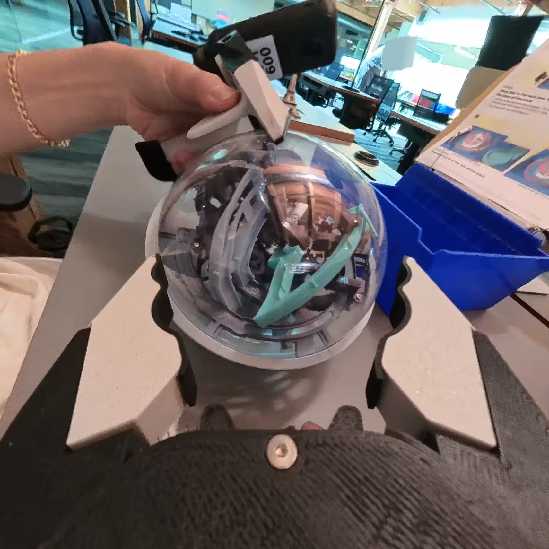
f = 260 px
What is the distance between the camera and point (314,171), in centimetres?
Roughly 11.9 cm.
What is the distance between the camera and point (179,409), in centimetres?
Roughly 7.5 cm.
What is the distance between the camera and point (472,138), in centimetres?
Roughly 42.9 cm.
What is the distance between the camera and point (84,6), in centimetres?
Roughly 248.8 cm.
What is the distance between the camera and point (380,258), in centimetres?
Roughly 12.7 cm.
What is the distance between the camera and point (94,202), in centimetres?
Roughly 30.7 cm.
